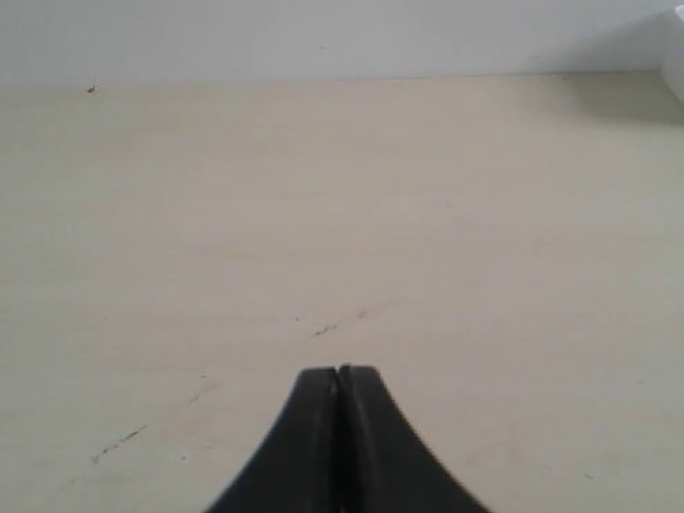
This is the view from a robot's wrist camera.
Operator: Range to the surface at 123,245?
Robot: Around 45.1 cm
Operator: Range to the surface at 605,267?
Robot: Around 42.1 cm
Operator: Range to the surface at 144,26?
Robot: Around 63.1 cm
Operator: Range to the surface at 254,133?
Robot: Around 57.7 cm
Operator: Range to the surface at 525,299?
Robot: Around 39.8 cm
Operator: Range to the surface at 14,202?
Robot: Around 49.6 cm
